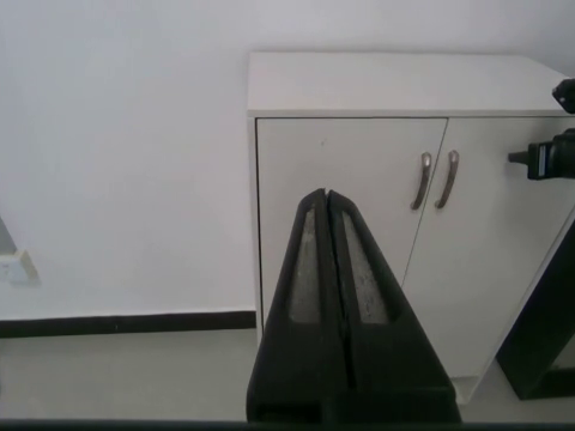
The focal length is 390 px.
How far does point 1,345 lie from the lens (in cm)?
111.1

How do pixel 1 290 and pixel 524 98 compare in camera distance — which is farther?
pixel 1 290

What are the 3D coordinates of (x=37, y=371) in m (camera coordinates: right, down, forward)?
(-0.673, 0.422, 1.062)

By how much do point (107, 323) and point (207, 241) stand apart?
415 mm

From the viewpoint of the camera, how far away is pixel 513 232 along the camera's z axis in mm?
647

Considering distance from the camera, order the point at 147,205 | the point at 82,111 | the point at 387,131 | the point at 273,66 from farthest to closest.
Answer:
the point at 147,205 → the point at 82,111 → the point at 273,66 → the point at 387,131

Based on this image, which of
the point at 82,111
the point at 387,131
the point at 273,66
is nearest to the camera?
the point at 387,131

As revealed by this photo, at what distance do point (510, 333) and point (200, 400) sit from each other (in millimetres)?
832

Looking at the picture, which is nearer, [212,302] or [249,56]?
[249,56]

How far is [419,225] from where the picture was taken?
0.619 m

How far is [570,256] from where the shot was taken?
819mm

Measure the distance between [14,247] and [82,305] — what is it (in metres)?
0.234

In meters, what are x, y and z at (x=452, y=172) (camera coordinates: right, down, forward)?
(0.233, -0.060, 0.554)

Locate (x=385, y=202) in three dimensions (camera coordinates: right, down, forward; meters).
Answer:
(0.145, -0.018, 0.582)

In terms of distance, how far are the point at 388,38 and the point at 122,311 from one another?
3.130 ft

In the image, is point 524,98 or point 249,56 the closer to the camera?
point 524,98

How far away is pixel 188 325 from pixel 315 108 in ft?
2.799

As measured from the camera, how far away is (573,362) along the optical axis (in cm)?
91.4

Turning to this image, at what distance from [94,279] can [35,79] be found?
51.1cm

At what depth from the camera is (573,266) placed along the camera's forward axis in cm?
81.2

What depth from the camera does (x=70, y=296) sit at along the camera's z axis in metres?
1.051

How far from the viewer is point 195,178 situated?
86.6 cm

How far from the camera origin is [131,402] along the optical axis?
101.0cm
